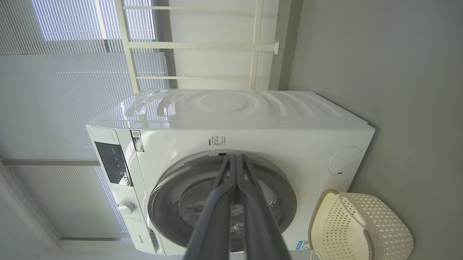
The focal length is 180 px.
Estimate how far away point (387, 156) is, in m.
0.465
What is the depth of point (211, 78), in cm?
111.7
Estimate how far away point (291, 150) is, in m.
0.488
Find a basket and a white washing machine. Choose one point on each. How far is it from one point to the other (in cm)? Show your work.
Basket: pixel (344, 237), depth ~ 58.6 cm
White washing machine: pixel (164, 137), depth ~ 45.3 cm
Offset in the image plane ~ 64.7 cm
Depth offset = 58.6 - 45.3 = 13.3 cm
Distance = sqrt(offset in the image plane**2 + depth offset**2) = sqrt(64.7**2 + 13.3**2) = 66.1 cm
